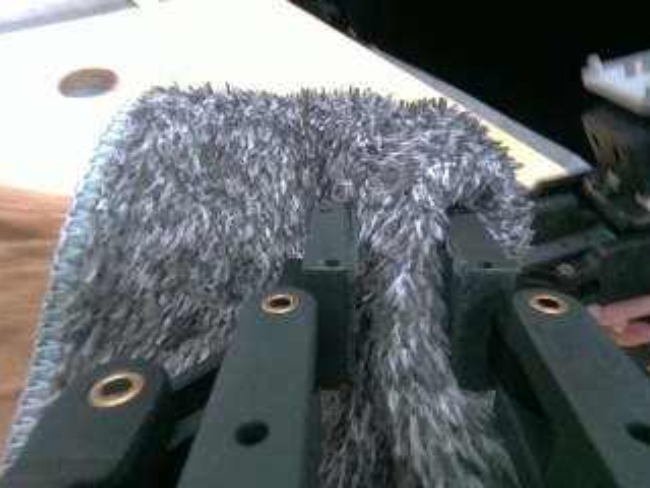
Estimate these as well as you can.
(1) In this picture, how far from the camera is the spot at pixel column 224, row 240? Tell me briefly.
Solution: About 114 mm from the camera.
(2) Give the depth of the spot at pixel column 258, row 448 relative to the camera. Tell me briefly.
Solution: 50 mm from the camera.
(3) Is the distance from the camera to the spot at pixel column 193, row 255 greater than the distance to the spot at pixel column 612, row 230? (Y/N)
Solution: N
(4) How far from the camera would you say the spot at pixel column 143, row 27 is? Tell me briefly.
Solution: Close to 435 mm.
(5) Guess how far the spot at pixel column 86, row 153 is from the lens. Tell me briefly.
Solution: Somewhere near 321 mm.
(6) How far apart are the spot at pixel column 612, row 230 and the spot at pixel column 258, row 448 in real space, point to point? Tell me briefly.
Solution: Roughly 197 mm.
(7) What's the straight distance from the spot at pixel column 171, row 308 over to the spot at pixel column 224, row 240? Tell me briefly.
Solution: Just about 20 mm.
(8) does the spot at pixel column 171, row 308 sit further than 300 mm away from the lens
(Y/N)
Solution: N
